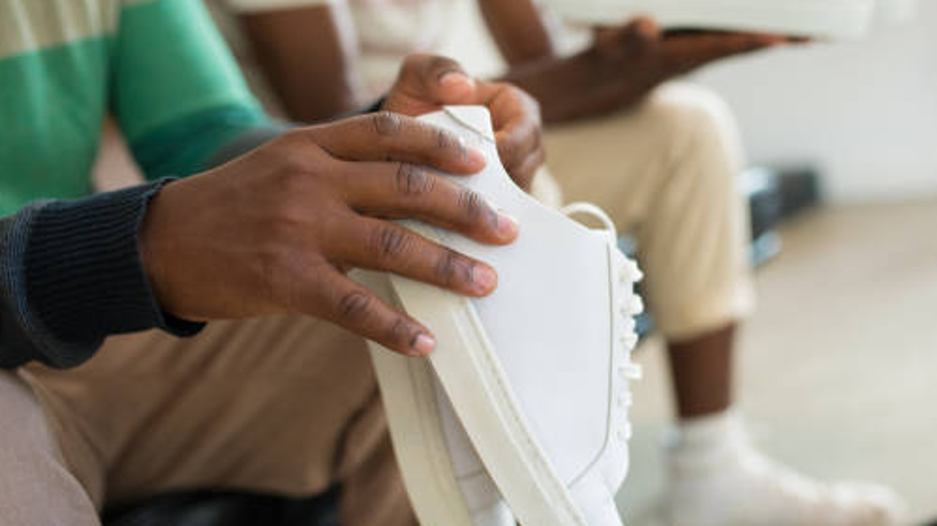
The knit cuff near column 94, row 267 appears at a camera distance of 29.0 inches.
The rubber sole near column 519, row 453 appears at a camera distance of 29.4 inches.
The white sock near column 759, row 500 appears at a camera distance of 52.5 inches.
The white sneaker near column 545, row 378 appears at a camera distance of 30.5 inches.
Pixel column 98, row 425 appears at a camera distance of 38.3 inches.
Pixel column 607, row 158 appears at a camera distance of 51.3 inches.
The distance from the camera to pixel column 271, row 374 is 39.9 inches.
